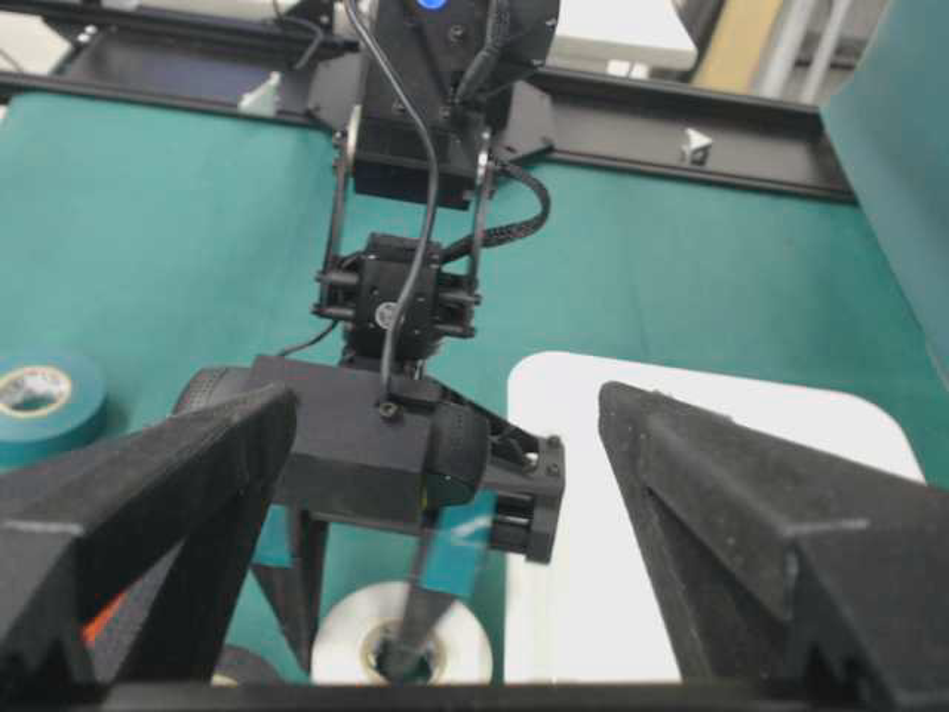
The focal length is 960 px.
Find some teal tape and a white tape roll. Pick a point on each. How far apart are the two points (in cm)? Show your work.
Teal tape: pixel (463, 534), depth ≈ 31.6 cm
White tape roll: pixel (358, 623), depth ≈ 37.1 cm
Difference across the image ≈ 6.0 cm
Depth difference = 37.1 − 31.6 = 5.5 cm
Straight-line distance = √(difference across the image² + depth difference²) = √(6.0² + 5.5²) = 8.1 cm
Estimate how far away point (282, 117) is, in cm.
74.2
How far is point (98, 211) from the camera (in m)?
0.629
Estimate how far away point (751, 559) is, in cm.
9.5
